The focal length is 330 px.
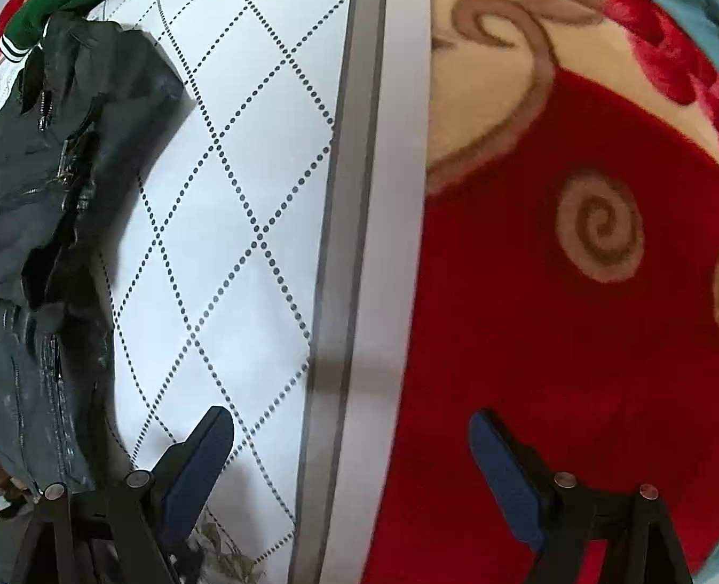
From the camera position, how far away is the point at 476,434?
0.097 metres

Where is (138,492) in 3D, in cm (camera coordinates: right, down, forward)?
(-5.0, 4.4, 5.2)

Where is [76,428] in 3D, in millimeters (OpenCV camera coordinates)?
(-176, 79, 133)

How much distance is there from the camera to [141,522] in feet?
0.140

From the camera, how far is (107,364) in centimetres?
16.0

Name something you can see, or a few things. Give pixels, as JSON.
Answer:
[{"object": "white quilted sheet", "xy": [241, 215]}]

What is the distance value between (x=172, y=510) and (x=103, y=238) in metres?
0.176

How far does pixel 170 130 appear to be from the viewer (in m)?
0.140

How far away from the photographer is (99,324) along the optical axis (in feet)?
0.512

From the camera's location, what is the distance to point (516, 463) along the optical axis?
7.1 cm

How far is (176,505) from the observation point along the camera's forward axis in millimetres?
56

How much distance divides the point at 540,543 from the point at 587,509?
0.014 meters

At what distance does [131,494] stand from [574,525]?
0.322 ft

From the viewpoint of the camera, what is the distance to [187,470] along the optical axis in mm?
66
